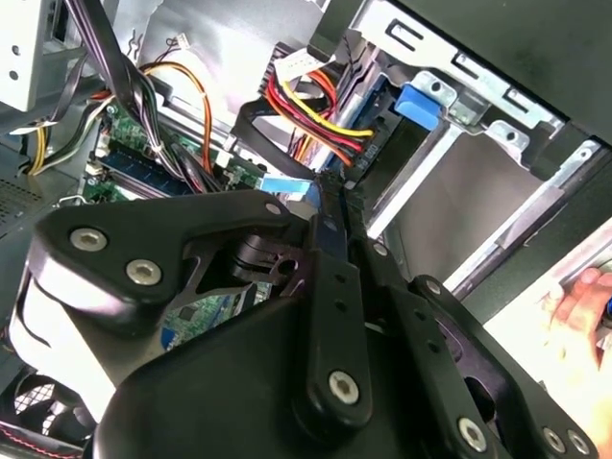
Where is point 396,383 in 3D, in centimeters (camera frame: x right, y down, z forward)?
(1.9, 3.2, 7.9)

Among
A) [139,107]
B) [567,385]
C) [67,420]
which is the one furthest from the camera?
[567,385]

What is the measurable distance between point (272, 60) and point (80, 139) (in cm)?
22.5

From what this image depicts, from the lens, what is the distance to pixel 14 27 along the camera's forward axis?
13.5 cm

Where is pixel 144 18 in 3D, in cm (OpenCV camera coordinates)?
(-9.5, -12.4, 22.0)

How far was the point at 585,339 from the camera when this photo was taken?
340 mm

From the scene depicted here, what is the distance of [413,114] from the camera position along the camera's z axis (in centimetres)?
14.1

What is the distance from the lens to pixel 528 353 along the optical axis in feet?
1.40

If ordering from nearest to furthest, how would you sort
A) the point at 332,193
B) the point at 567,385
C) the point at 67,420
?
the point at 332,193 < the point at 67,420 < the point at 567,385

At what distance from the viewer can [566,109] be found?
0.12 metres

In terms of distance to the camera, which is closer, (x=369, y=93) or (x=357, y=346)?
(x=357, y=346)

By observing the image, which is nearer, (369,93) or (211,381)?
(211,381)

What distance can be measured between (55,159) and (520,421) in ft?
1.18

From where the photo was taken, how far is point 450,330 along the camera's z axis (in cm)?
10.7

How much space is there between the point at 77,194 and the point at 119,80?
188 mm

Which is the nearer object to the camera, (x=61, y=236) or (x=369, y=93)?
(x=61, y=236)

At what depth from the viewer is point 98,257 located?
70mm

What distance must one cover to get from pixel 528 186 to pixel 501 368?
113mm

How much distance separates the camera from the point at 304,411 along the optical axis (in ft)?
0.20

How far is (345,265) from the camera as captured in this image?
0.10m

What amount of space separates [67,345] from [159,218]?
0.104ft

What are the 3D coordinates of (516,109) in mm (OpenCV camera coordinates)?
(72, -41, 130)
